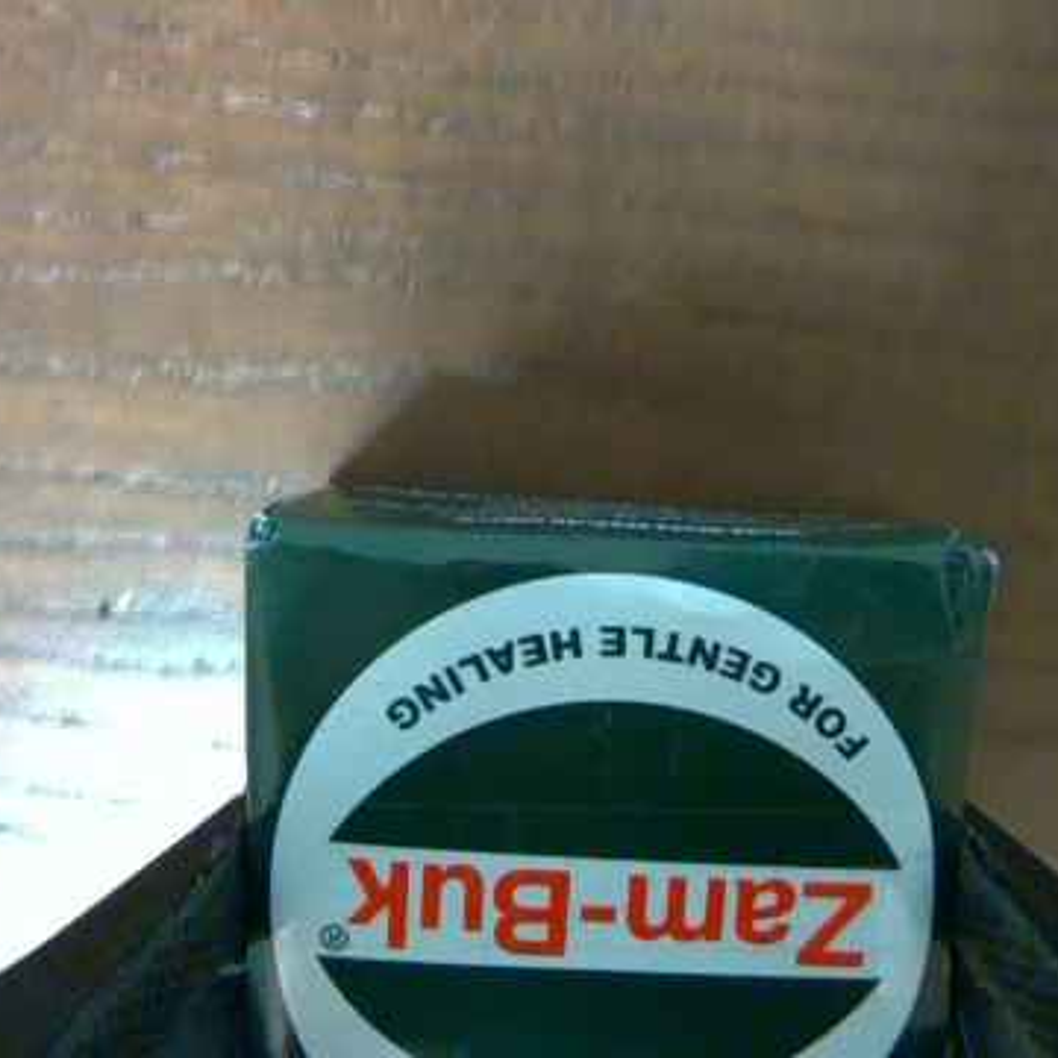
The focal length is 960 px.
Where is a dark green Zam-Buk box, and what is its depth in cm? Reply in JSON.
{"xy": [606, 706], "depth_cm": 7.5}
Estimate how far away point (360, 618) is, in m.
0.07
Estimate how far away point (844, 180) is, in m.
0.10
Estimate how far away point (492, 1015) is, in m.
0.08
